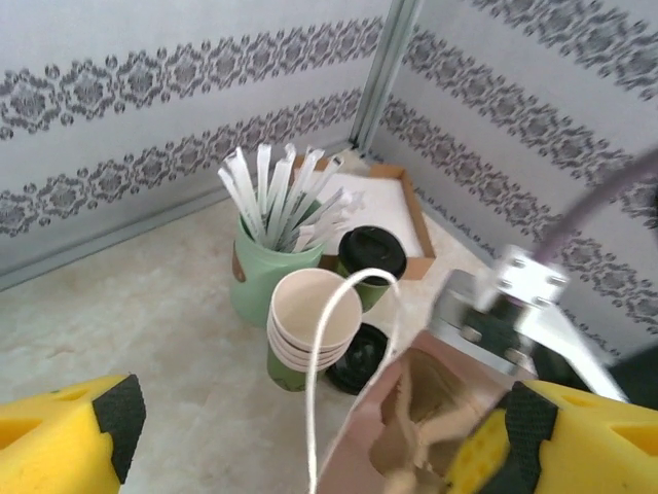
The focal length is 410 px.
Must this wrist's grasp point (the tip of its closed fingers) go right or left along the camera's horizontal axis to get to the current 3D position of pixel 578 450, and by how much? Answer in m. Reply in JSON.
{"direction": "right", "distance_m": 0.044}

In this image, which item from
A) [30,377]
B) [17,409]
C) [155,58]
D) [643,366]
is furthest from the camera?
[155,58]

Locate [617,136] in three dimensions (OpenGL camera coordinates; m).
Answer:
(0.407, 0.157, -0.552)

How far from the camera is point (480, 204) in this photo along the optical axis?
2.467 feet

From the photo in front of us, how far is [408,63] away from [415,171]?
205 mm

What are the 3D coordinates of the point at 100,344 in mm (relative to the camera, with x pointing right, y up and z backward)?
(-262, -111, -474)

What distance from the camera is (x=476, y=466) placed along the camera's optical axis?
18.9 centimetres

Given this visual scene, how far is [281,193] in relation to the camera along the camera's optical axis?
475 mm

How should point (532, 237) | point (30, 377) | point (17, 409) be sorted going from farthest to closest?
point (532, 237)
point (30, 377)
point (17, 409)

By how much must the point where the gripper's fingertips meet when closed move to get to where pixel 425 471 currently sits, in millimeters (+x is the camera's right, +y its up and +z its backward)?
(54, -84, -120)

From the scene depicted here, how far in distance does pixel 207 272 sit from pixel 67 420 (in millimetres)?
514

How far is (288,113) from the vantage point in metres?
0.698

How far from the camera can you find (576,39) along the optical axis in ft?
1.772

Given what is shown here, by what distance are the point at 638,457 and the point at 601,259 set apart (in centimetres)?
69.7

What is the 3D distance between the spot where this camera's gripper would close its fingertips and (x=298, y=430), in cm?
40.6

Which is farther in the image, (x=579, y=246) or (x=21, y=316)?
(x=579, y=246)

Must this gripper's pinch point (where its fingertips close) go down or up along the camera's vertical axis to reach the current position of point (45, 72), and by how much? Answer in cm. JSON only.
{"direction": "up", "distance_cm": 21.4}

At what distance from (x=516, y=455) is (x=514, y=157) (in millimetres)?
672

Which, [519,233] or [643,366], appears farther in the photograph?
[519,233]

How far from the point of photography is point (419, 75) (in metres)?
0.733

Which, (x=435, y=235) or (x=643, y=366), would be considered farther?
(x=435, y=235)

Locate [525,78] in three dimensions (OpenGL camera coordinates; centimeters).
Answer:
(30.9, 26.0, -60.7)

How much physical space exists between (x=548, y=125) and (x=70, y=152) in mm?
662

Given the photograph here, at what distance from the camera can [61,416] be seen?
71 mm

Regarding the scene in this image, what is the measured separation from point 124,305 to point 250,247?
0.206 meters

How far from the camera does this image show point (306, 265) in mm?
448

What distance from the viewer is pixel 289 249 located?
0.481 metres
